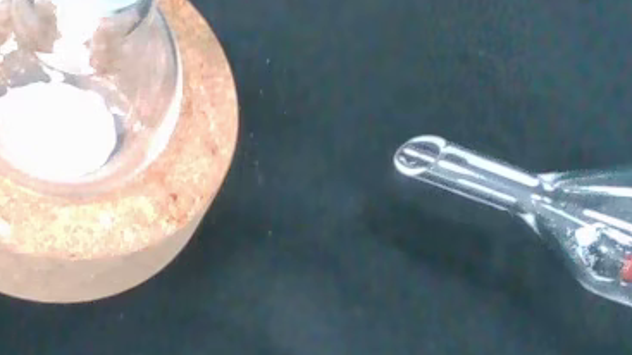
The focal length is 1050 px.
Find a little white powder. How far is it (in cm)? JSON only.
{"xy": [61, 121], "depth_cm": 22.4}
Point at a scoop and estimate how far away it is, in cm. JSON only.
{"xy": [601, 233], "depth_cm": 27.1}
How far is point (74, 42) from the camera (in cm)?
20.6
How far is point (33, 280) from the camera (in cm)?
23.4
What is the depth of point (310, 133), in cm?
27.8
